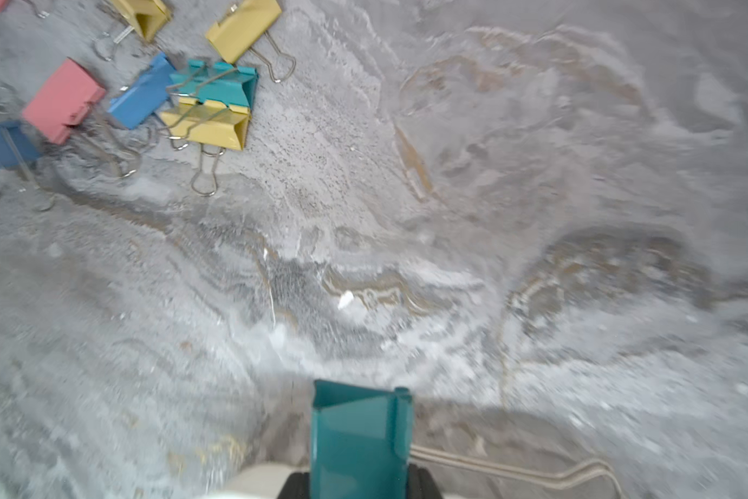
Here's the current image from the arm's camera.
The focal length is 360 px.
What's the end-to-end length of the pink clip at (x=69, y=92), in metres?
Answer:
0.052 m
